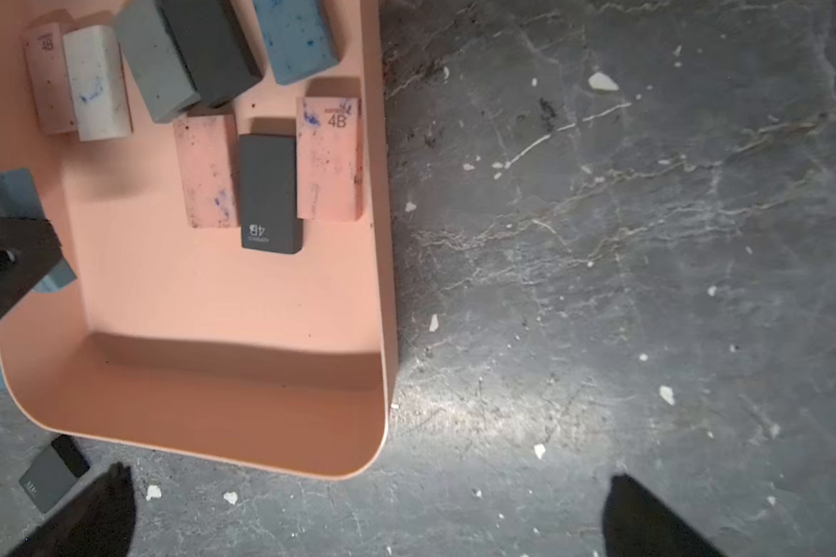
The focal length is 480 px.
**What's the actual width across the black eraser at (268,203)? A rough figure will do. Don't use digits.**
One inch.

